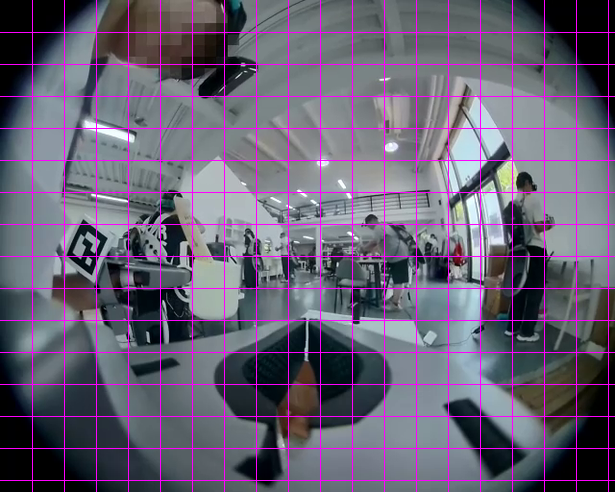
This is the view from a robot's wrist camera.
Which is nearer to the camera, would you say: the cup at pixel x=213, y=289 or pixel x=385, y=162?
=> The cup at pixel x=213, y=289
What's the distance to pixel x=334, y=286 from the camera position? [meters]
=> 4.03 meters
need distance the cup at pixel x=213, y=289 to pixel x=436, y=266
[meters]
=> 6.22 meters
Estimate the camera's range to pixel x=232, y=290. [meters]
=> 0.23 meters
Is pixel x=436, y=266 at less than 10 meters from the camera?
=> Yes
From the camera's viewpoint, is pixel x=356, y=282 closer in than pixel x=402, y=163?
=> Yes
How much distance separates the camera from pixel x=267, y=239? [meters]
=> 5.05 meters
